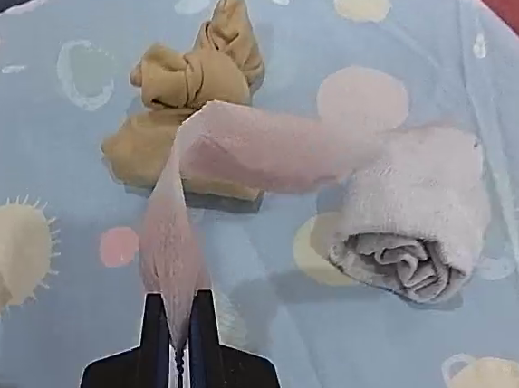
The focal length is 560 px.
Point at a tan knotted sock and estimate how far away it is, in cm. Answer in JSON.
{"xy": [224, 62], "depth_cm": 25.1}
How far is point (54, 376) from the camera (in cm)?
21.9
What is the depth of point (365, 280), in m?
0.21
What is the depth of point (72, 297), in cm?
24.1
